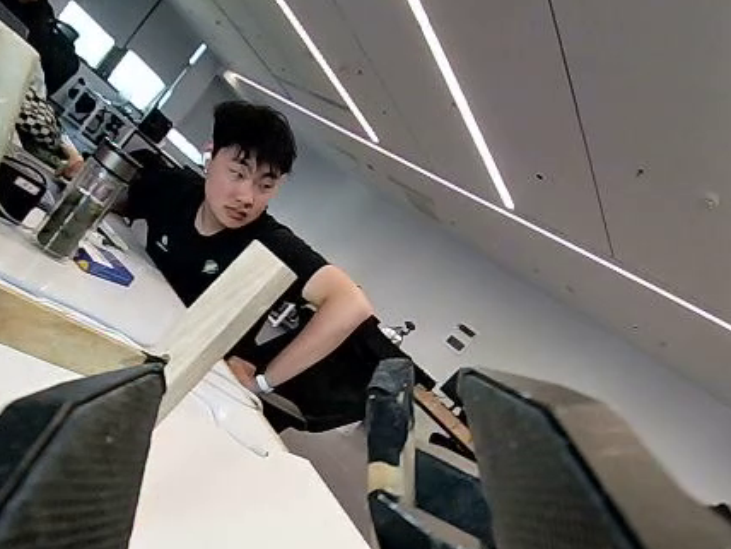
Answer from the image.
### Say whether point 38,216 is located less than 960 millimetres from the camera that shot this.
Yes

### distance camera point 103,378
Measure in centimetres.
6.9 centimetres

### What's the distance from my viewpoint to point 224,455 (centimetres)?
58.3 centimetres

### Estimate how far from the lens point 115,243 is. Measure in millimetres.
1016 millimetres

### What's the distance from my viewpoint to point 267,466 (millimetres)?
656 millimetres

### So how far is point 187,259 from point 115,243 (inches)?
6.9 inches

